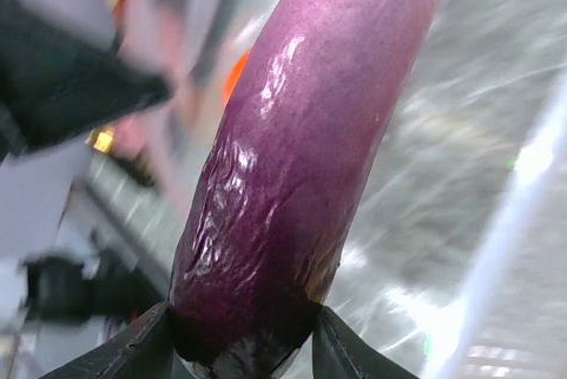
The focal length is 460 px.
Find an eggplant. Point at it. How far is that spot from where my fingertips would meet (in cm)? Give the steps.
Where the fingertips would meet: at (242, 313), depth ≈ 14.9 cm
Eggplant: at (282, 181), depth ≈ 11.3 cm
Ahead = object depth − fingertip depth = 11.3 − 14.9 = -3.6 cm
Right of the fingertips ≈ 1.1 cm
Down from the fingertips ≈ -3.7 cm
Straight-line distance = √(ahead² + right² + down²) = √((-3.6)² + 1.1² + (-3.7)²) = 5.3 cm
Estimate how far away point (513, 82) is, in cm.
30.6
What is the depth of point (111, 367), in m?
0.090
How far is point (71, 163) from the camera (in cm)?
80.3
